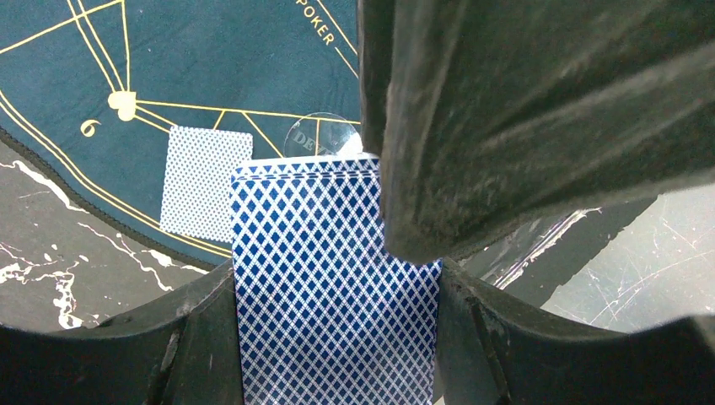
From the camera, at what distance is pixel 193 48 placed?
0.268 meters

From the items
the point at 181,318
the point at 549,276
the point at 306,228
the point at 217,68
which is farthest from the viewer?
the point at 549,276

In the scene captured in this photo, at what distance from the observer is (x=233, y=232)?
0.326 ft

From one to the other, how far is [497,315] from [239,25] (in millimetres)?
269

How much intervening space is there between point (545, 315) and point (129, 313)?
9.0 centimetres

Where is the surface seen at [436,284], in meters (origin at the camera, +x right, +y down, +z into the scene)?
(0.028, 0.025, 0.118)

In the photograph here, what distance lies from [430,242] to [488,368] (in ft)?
0.104

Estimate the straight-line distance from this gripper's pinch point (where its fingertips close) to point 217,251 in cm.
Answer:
20.2

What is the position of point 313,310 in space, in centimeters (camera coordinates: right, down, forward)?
(-1.1, 3.1, 10.9)

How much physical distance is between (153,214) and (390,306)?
25.7 cm

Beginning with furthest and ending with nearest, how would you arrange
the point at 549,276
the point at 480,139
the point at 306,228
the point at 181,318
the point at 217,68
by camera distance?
the point at 549,276, the point at 217,68, the point at 306,228, the point at 181,318, the point at 480,139

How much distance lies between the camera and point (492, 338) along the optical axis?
0.075m

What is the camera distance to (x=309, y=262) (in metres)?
0.105

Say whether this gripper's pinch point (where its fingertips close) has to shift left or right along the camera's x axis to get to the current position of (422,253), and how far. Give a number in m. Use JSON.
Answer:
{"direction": "right", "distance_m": 0.017}

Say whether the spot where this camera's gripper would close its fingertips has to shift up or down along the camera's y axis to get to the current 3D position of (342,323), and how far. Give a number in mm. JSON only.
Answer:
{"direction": "down", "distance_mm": 18}

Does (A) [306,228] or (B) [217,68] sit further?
(B) [217,68]

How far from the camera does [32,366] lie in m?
0.041

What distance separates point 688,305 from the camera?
395mm

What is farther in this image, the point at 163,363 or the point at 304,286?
the point at 304,286

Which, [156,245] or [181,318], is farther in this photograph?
[156,245]

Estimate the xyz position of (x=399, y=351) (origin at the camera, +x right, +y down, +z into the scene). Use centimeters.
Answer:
(1.6, 4.8, 11.9)

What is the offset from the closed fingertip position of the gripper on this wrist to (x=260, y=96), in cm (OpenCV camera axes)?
(-6.8, -10.3, 13.4)

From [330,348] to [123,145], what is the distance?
0.256 m

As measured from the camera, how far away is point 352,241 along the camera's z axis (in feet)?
0.351

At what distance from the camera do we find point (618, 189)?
56 millimetres

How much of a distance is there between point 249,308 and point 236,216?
0.089 ft

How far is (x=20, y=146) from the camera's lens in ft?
0.899
